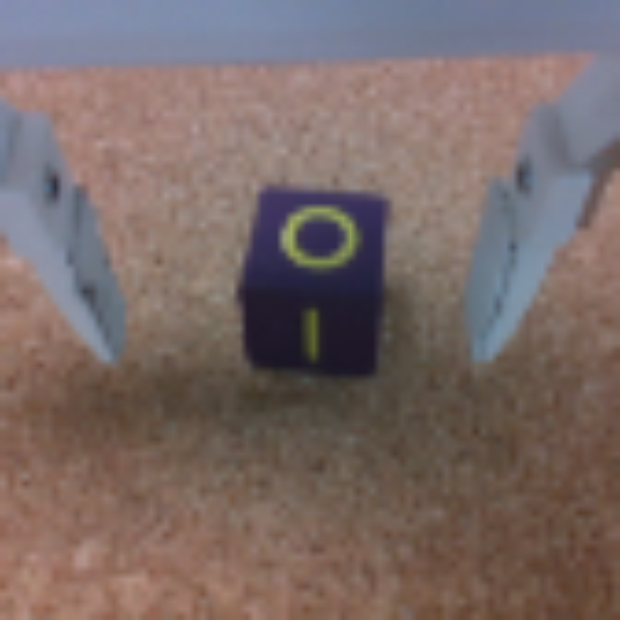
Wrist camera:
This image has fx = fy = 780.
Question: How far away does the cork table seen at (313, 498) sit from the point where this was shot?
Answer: 188 millimetres.

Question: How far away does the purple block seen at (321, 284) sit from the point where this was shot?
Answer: 186 millimetres.

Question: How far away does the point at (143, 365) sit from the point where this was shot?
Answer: 213 millimetres.

